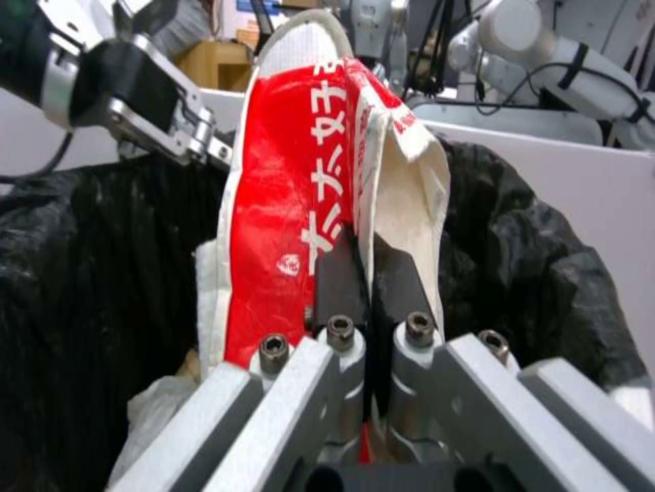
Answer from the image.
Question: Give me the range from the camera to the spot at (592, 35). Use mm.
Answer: 720

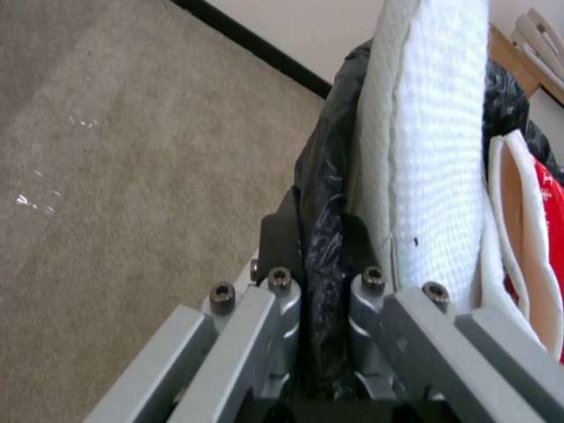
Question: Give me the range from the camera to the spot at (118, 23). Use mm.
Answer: 713

